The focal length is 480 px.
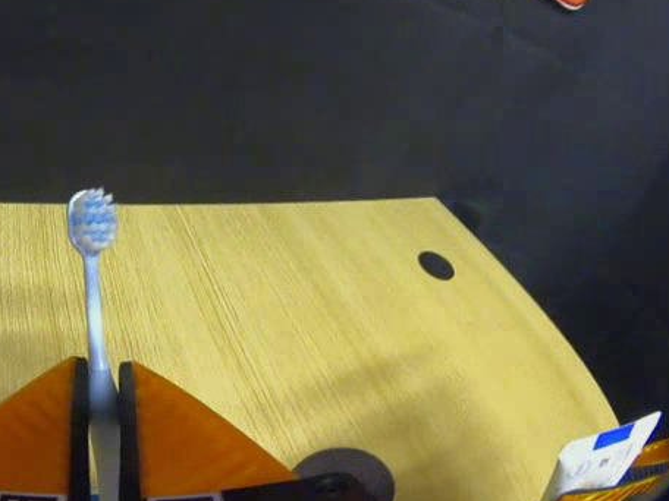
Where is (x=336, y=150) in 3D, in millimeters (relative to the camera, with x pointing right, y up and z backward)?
(6, 128, -536)

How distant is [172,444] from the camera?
9.4cm

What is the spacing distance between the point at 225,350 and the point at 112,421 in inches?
10.83

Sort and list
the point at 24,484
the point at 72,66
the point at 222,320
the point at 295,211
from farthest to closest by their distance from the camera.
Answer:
the point at 295,211
the point at 222,320
the point at 72,66
the point at 24,484

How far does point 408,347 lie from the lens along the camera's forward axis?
1.635 ft

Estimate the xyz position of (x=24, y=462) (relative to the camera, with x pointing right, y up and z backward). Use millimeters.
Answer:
(-53, -52, -71)

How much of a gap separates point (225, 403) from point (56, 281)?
188 millimetres

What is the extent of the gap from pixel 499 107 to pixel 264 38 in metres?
0.410

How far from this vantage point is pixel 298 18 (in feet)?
1.193

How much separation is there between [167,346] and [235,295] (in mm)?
96

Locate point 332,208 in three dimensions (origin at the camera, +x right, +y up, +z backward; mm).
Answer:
(-3, 61, -620)

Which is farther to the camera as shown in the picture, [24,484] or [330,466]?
[330,466]

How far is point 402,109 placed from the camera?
0.532m

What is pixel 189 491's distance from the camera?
0.078m

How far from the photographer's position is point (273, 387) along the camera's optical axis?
379 mm

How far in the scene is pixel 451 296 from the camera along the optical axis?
593mm

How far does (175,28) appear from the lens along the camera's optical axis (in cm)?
31.9

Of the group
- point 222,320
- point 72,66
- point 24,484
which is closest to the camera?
point 24,484

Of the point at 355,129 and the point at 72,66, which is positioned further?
the point at 355,129

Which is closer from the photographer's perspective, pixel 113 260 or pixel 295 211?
pixel 113 260

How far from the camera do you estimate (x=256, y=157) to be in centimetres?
48.0

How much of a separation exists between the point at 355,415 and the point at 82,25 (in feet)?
1.410

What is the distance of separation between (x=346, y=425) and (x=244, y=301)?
166 mm
